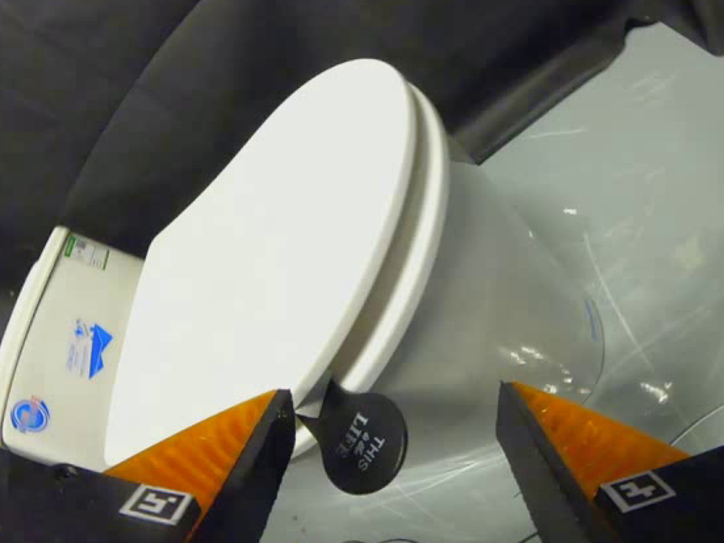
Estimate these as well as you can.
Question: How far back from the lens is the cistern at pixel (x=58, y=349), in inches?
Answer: 16.5 inches.

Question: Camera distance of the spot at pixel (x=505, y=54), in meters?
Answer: 0.640 meters.

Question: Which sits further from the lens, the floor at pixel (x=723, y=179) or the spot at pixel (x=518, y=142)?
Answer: The spot at pixel (x=518, y=142).

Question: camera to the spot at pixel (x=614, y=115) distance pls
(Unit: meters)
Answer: 0.641 meters.

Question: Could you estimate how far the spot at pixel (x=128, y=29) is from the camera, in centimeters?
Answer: 49.0 centimeters.

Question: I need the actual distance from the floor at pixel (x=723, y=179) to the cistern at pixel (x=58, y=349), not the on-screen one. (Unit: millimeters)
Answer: 935 millimeters.

